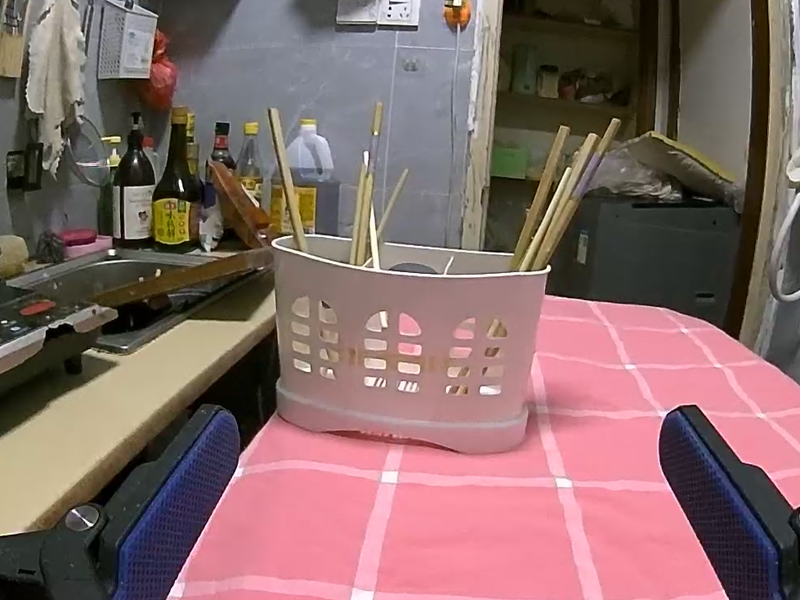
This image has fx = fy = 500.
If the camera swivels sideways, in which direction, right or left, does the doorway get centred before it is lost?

Right.

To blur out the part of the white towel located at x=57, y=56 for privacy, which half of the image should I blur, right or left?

Left.

